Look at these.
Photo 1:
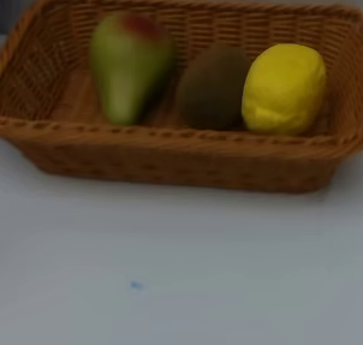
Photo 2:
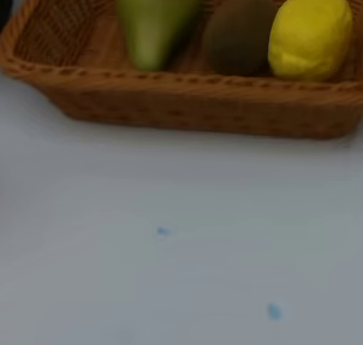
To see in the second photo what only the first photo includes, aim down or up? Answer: Up.
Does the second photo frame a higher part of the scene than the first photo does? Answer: No.
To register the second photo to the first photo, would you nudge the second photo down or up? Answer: Down.
